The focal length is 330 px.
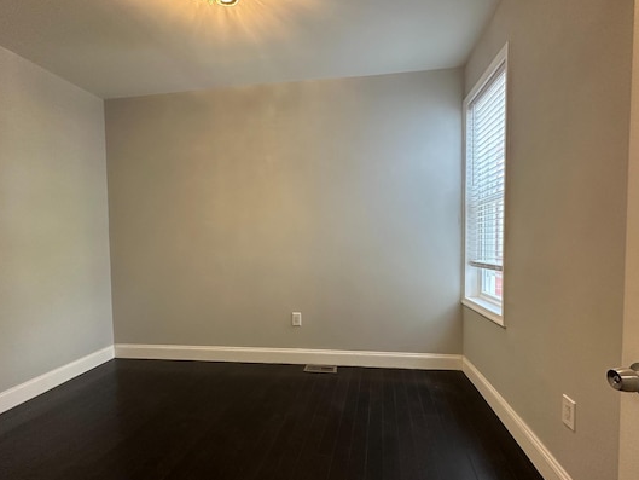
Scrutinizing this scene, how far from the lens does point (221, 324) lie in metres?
3.15

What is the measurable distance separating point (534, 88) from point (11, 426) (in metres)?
3.69

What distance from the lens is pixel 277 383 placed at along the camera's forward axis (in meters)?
2.62

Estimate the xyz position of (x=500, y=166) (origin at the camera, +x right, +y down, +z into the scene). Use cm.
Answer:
(121, -48, 220)

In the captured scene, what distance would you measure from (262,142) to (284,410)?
2.28 metres

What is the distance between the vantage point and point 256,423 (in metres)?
2.05

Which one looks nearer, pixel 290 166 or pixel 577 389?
pixel 577 389

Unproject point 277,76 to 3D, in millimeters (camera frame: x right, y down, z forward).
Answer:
(-367, -1415, 2938)

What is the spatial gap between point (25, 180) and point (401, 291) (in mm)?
3152

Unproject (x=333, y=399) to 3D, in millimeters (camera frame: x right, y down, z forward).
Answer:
(108, 1172, 2336)

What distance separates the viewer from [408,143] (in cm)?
289

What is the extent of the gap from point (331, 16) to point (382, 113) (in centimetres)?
96

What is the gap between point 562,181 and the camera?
56.8 inches

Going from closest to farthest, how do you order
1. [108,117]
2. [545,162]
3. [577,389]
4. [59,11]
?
1. [577,389]
2. [545,162]
3. [59,11]
4. [108,117]

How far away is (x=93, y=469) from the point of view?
1.64m

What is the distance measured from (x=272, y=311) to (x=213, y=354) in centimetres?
74

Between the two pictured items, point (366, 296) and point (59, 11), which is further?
point (366, 296)

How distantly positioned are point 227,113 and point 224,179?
0.62 metres

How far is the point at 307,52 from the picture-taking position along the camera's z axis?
2559 mm

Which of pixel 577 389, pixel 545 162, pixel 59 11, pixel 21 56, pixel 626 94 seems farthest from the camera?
pixel 21 56

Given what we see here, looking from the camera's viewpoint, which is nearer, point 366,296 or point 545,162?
point 545,162

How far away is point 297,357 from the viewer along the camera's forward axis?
3029 millimetres

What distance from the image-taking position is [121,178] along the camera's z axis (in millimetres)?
3281
